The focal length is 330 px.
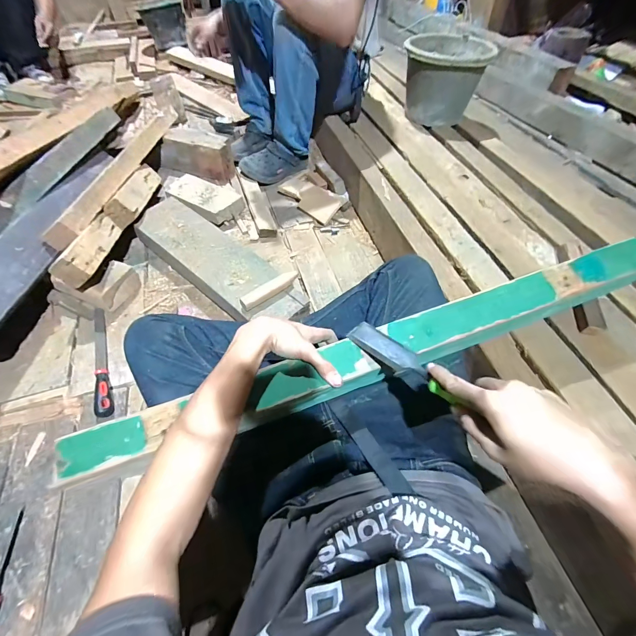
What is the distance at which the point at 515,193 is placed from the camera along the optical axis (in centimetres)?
91.0

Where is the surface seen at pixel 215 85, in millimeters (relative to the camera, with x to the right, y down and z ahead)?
(-573, -1298, 1818)

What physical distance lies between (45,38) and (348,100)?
1539 mm

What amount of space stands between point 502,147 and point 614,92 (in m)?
1.035

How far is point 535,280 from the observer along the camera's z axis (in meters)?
0.501

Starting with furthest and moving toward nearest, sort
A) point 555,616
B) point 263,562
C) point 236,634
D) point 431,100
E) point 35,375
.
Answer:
point 431,100 → point 35,375 → point 555,616 → point 263,562 → point 236,634

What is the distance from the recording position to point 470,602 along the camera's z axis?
281mm

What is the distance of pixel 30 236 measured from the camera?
30.73 inches

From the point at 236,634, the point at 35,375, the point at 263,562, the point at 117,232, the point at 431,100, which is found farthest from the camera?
the point at 431,100

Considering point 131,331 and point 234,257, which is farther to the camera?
point 234,257

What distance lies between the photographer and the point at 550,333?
24.25 inches

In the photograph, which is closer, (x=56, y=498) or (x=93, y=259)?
(x=56, y=498)

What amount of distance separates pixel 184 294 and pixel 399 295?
57.3 centimetres

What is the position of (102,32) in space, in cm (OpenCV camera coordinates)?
(-133.6, -177.1, 201.5)

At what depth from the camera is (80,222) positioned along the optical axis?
2.570 ft

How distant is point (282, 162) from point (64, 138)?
2.091 feet

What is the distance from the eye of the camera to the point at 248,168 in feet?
3.716

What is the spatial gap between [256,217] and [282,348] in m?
0.696

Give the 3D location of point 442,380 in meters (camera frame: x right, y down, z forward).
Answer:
(0.132, 0.066, 0.346)

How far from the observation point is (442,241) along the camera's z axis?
0.781 m

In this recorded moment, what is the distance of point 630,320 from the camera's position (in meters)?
0.631

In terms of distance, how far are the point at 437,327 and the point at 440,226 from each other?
0.450 m

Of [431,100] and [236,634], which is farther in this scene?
[431,100]
